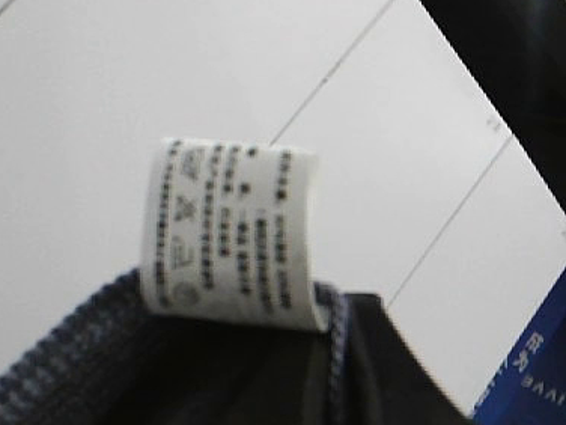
In this image, is the white tag narrower than 40mm? True or false?
True
Estimate how far from the lens the white tag is.
101mm
